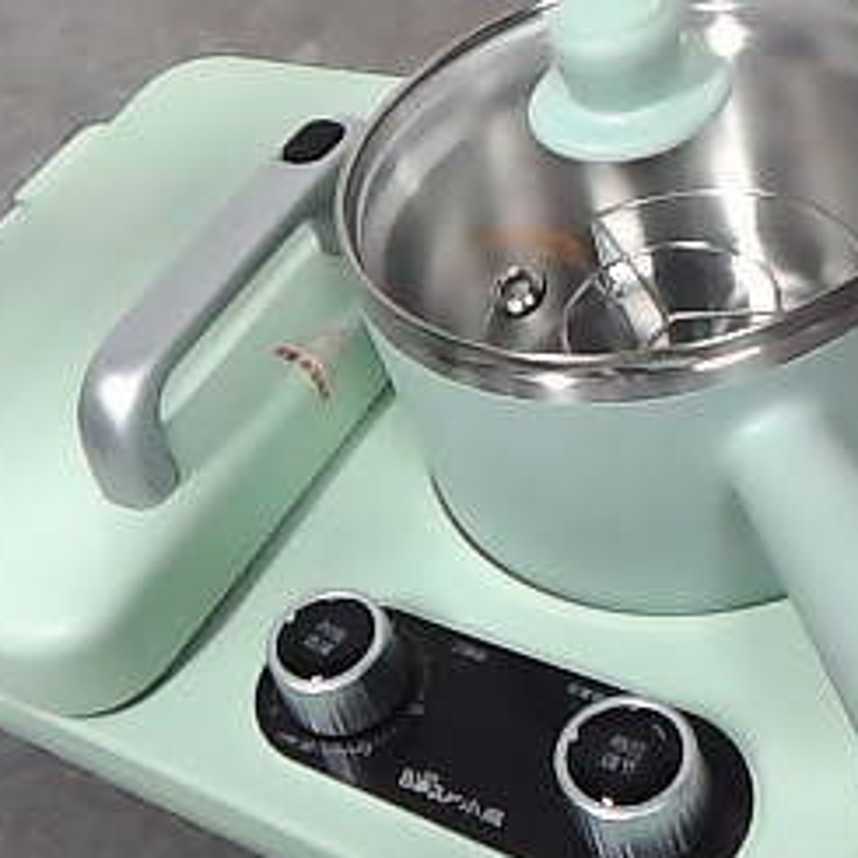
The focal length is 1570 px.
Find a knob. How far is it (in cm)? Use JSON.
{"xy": [632, 775], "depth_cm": 35.4}
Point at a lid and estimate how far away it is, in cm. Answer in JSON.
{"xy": [656, 180], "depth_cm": 40.0}
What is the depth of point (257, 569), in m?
0.455
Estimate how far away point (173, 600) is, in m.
0.432
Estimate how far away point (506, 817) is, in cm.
37.5
